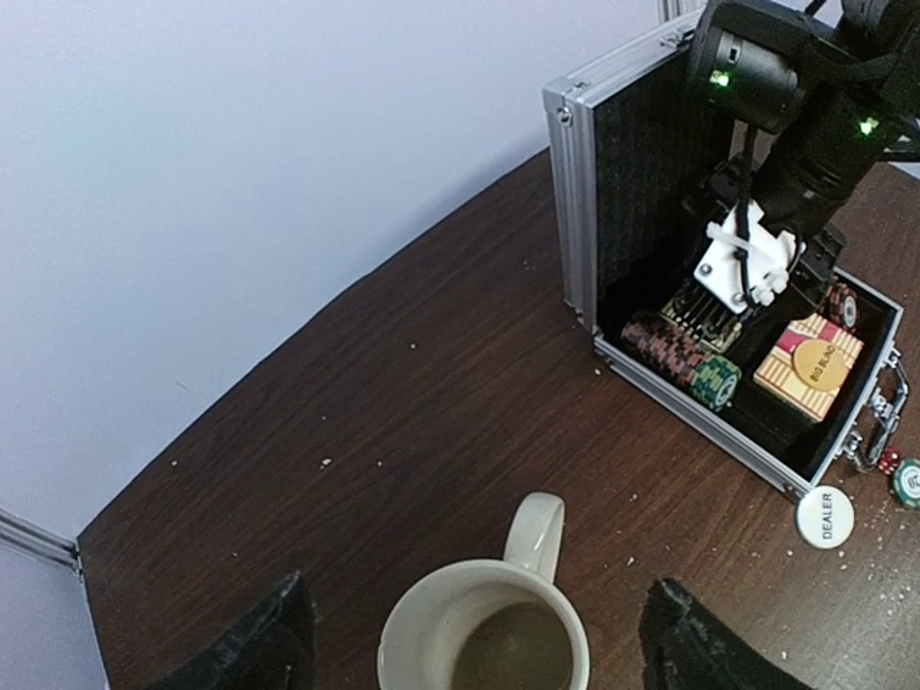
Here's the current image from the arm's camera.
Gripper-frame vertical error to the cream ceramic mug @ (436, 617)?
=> 12.8 centimeters down.
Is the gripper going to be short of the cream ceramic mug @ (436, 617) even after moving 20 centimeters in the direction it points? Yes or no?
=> No.
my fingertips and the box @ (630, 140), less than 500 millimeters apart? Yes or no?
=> Yes.
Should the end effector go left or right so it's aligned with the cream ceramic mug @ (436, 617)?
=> Left.
